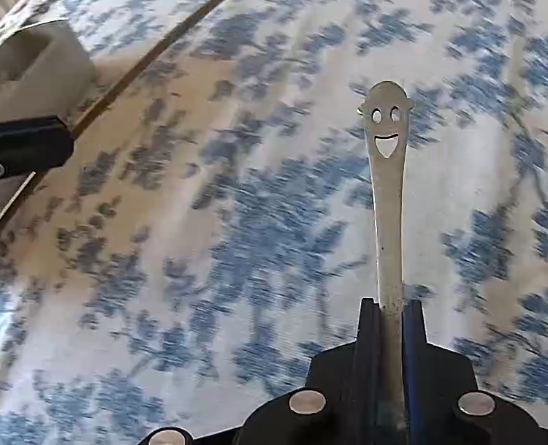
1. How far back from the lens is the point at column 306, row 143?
23.1 centimeters
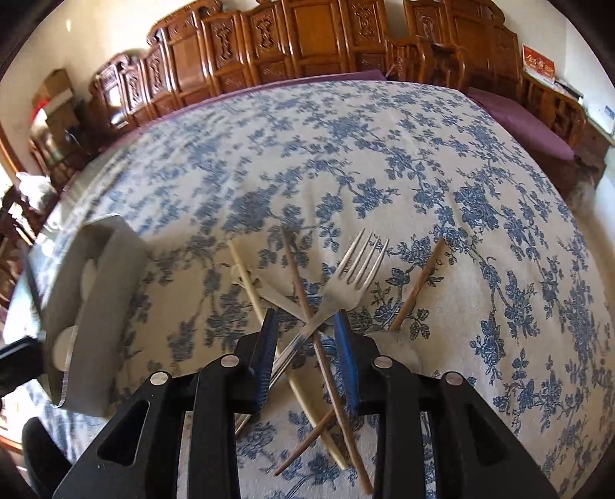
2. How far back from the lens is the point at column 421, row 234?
18.1 centimeters
